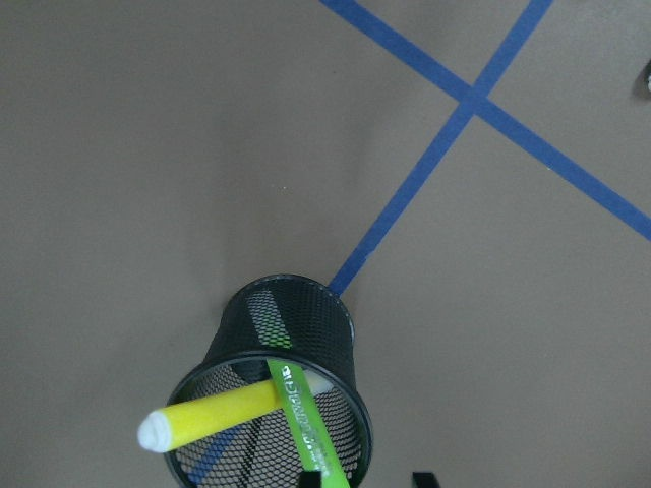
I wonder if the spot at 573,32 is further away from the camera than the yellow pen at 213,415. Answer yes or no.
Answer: Yes
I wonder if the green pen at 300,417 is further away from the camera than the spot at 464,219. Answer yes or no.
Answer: No
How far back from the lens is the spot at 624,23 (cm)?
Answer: About 23.9 centimetres
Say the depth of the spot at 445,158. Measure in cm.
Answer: About 25.8 centimetres
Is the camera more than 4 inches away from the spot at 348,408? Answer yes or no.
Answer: Yes
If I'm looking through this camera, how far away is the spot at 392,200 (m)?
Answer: About 0.265 metres
